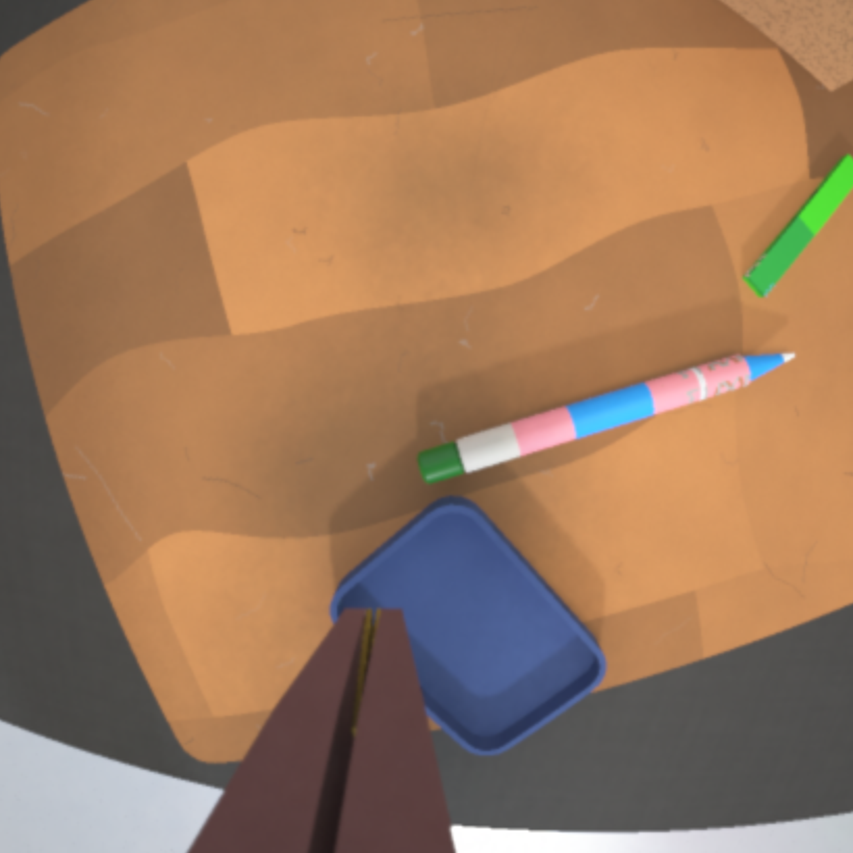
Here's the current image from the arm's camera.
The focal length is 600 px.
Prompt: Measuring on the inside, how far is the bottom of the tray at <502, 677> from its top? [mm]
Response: 8

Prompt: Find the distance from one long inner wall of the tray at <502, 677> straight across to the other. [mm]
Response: 50

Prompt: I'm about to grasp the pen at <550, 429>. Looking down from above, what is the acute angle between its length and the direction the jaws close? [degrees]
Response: 17

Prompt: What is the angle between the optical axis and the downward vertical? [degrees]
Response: 8

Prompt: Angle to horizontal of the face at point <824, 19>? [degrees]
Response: 90

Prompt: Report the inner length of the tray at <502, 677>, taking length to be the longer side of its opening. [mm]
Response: 73

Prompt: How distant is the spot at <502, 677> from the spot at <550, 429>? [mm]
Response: 81

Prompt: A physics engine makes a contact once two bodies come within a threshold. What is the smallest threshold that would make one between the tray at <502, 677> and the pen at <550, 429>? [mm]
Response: 6

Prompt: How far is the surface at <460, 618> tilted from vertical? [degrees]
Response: 90

